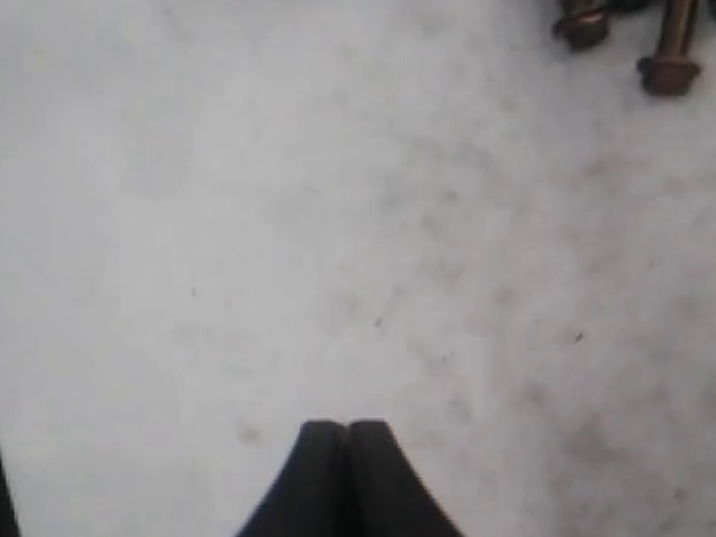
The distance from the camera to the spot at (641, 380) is 11 inches.
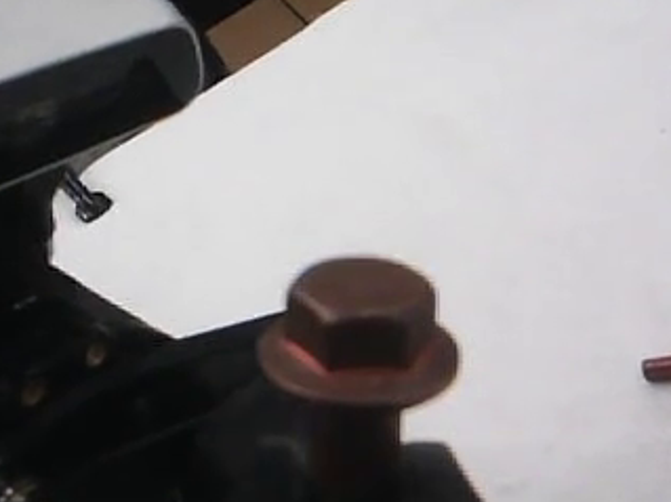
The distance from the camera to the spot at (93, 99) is 7 inches.
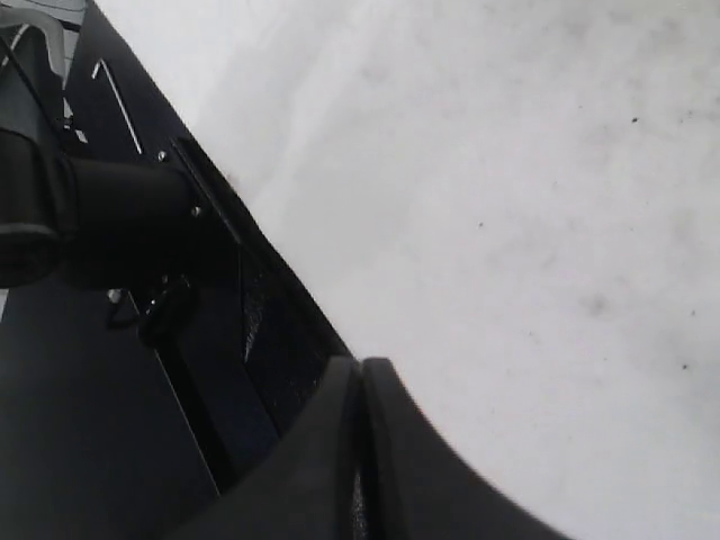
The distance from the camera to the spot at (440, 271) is 11 inches.
